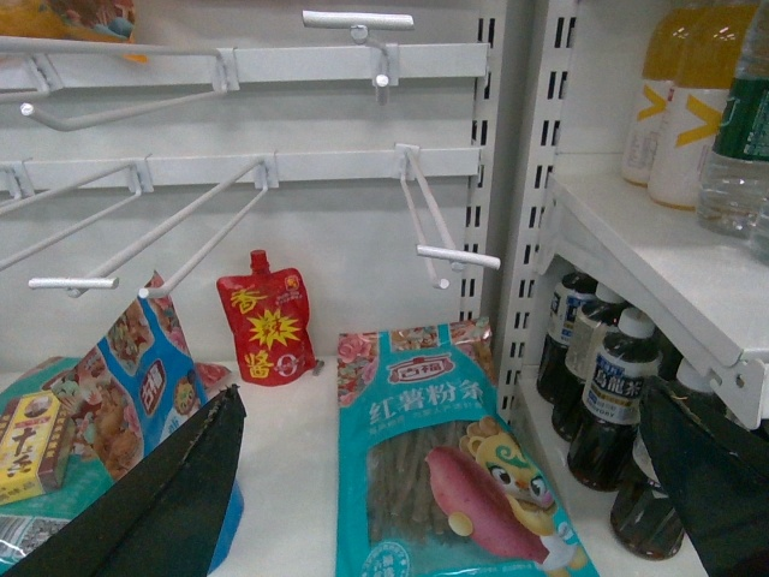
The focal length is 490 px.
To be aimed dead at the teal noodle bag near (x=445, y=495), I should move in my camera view down.
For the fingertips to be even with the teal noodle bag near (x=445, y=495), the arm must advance 19.0 centimetres.
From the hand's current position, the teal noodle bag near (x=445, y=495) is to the right.
